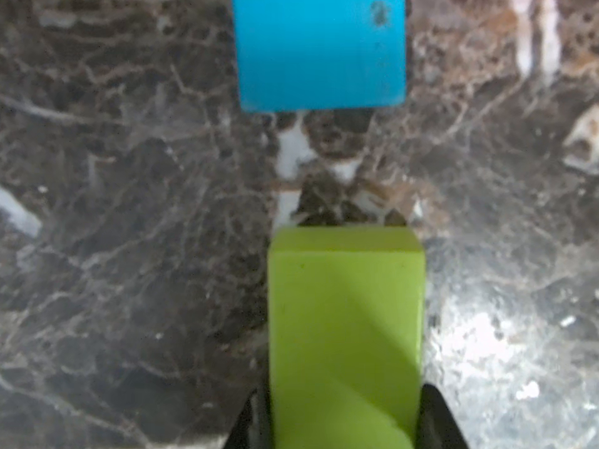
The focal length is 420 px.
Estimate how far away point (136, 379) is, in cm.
9.8
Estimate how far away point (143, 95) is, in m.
0.09
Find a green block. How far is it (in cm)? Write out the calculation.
Pixel: (347, 275)
Opposite edges: (270, 386), (420, 384)
Apparent size = sqrt((420 - 270)**2 + (386 - 384)**2) = 150 px
Physical size ~ 2.9 cm
Distance = focal length * physical size / apparent size = 420 * 2.9 / 150 = 8.1 cm
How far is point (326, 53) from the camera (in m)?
0.07
